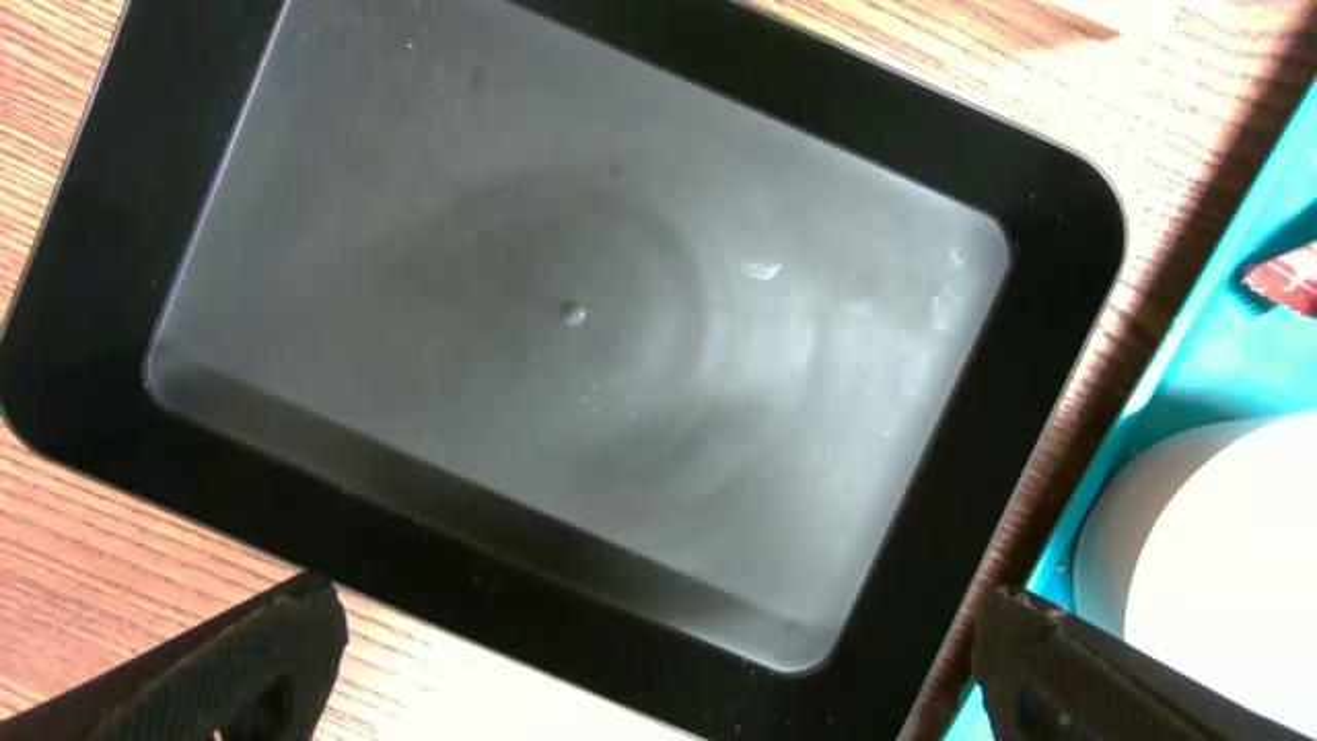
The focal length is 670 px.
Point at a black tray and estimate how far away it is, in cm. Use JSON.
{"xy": [482, 558], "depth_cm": 22.4}
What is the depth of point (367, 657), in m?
0.231
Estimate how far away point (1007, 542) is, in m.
0.223
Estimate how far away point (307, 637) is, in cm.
8.6
